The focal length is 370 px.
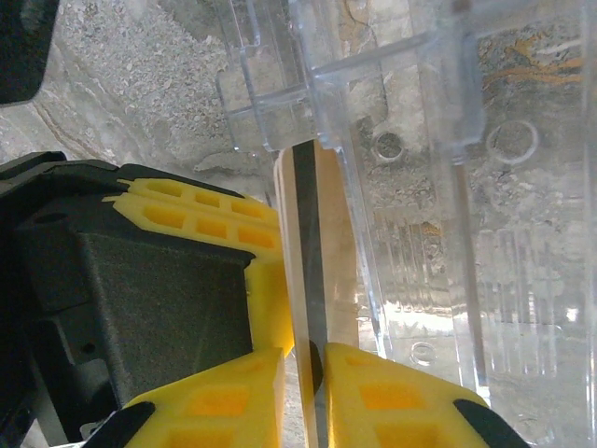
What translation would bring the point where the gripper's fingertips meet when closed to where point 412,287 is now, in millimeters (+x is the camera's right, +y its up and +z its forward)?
(46, 9, 57)

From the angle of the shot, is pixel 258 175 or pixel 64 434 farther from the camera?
pixel 258 175

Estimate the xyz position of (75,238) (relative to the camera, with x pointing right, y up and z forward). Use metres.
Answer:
(-0.044, -0.003, 0.072)

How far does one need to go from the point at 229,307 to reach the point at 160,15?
0.442 feet

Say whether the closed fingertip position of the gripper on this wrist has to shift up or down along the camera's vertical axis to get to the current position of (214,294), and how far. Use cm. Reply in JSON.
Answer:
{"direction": "up", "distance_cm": 2.0}

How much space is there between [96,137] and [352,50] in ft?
0.473

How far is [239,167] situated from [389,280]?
0.082 meters

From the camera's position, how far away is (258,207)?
11.9cm

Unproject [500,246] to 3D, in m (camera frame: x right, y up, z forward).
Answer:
(0.072, -0.008, 0.130)

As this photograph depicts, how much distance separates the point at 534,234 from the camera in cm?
12.4

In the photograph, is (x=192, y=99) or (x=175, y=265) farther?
(x=192, y=99)

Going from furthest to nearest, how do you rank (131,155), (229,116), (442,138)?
(131,155) > (229,116) > (442,138)

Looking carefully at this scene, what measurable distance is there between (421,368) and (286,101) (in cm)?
12.9

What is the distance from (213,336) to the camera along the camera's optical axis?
8.5 cm

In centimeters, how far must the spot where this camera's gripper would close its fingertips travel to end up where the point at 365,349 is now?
8.7

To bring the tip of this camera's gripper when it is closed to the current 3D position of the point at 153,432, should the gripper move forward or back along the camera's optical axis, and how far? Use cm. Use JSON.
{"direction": "back", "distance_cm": 3.7}

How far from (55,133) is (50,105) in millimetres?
15

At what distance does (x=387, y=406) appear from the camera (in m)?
0.071

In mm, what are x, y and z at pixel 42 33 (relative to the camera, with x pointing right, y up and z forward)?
(-59, 44, 82)

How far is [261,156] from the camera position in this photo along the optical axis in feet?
0.516

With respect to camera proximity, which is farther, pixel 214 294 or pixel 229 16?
pixel 229 16

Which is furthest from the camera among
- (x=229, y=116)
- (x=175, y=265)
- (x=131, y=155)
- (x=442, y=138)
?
(x=131, y=155)

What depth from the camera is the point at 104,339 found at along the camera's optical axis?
0.080 m

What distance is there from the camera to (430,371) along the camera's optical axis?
16.1cm

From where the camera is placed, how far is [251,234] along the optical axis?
9.7 cm

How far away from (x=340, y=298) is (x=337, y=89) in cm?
7.8

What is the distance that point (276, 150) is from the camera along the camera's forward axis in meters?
0.153
